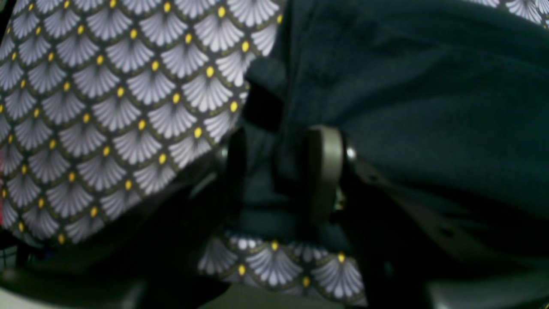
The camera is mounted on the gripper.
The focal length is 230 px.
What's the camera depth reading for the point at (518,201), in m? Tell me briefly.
0.109 m.
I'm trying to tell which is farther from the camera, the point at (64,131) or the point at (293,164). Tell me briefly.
The point at (64,131), by depth.
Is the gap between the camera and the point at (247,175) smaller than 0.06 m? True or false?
false
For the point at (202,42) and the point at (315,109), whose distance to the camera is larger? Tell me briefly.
The more distant is the point at (202,42).
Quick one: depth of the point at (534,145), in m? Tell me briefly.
0.116 m or so.
